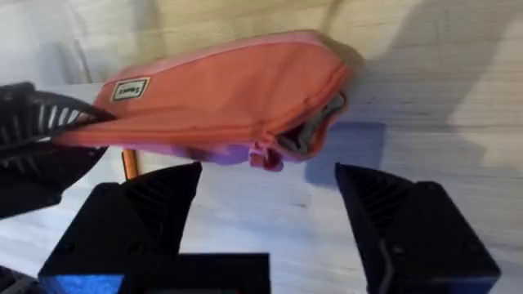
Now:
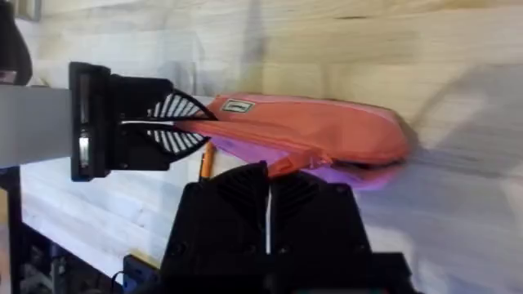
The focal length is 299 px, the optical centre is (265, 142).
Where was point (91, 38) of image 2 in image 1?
out of view
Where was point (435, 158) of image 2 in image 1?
[383, 117]
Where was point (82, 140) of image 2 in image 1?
out of view
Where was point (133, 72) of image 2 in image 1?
[10, 64]
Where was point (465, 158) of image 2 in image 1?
[418, 113]
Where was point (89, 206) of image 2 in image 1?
[23, 225]
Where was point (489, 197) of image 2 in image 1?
[448, 153]
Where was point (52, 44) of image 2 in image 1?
out of view
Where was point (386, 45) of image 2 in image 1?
out of view
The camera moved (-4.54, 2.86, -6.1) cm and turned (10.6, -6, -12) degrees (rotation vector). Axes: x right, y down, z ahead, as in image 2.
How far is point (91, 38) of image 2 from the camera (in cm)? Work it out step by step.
Same point in image 1: out of view, so can't triangulate
Depth by eye ≈ 53.8 cm
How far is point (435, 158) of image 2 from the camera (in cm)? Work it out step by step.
Same point in image 1: (383, 117)
Lens distortion: small
Without the rotation = (383, 117) rotated by (-10.6, 6, 12) degrees = (419, 202)
Disparity in y = 202 - 158 = 44 px
Pixels from centre = 202 - 142 = 60 px
Depth = (focal length * move down - pixels from centre * move ahead) / disparity = (299 * 2.86 - 60 * (-6.1)) / 44 = (855.14 - (-366)) / 44 = 1221.14 / 44 = 27.8 cm
